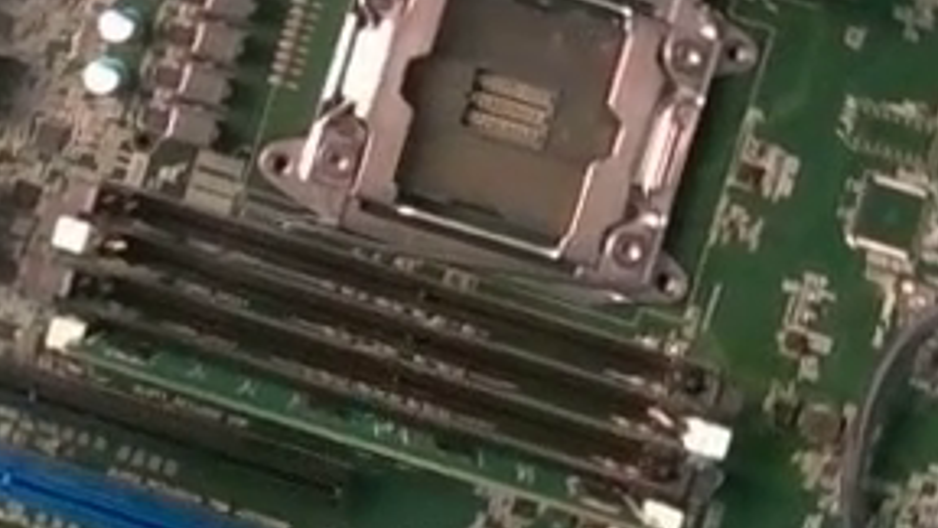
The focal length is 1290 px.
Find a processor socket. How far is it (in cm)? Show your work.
Location: (512, 96)
Edge pixels: (337, 56), (684, 157)
Span in pixels = √((684 − 337)² + (157 − 56)²) = 361 px
Actual span ≈ 8.4 cm
Depth = focal length × actual span ÷ span in pixels = 1290 × 8.4 ÷ 361 = 30.0 cm
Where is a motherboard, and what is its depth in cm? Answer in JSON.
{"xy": [447, 112], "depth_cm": 30.1}
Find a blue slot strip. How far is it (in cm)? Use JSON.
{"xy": [14, 477], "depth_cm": 29.8}
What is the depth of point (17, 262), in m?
0.308
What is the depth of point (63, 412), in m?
0.298
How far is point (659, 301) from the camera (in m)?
0.300
